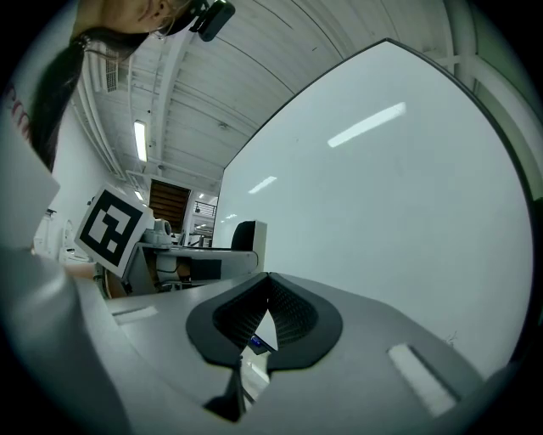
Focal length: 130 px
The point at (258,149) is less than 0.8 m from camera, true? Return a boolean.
true

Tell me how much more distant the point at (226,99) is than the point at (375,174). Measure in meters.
1.01 m.

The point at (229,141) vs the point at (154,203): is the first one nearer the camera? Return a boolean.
true

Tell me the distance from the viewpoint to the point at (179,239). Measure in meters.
Roughly 3.00 m from the viewpoint.

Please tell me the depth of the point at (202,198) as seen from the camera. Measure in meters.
It's about 3.59 m away.

